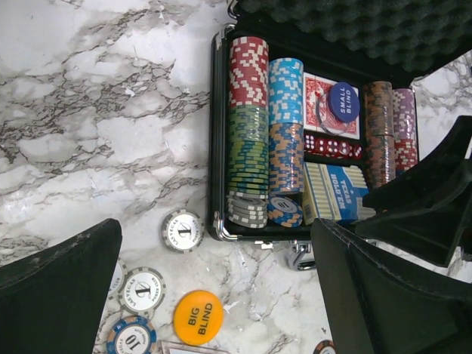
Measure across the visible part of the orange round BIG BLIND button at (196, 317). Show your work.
Actual span ≈ 4.8 cm
Endpoints: (174, 317), (223, 317)
Span in the image = 223 - 174 = 49 px
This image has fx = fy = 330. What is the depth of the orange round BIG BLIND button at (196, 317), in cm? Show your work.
Depth = focal length · actual span / span in the image = 330 · 4.8 / 49 = 32.3 cm
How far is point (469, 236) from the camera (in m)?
0.262
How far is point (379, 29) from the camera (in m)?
0.359
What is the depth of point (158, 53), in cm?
31.1
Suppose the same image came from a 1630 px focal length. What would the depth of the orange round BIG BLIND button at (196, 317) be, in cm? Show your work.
Depth = focal length · actual span / span in the image = 1630 · 4.8 / 49 = 159.7 cm
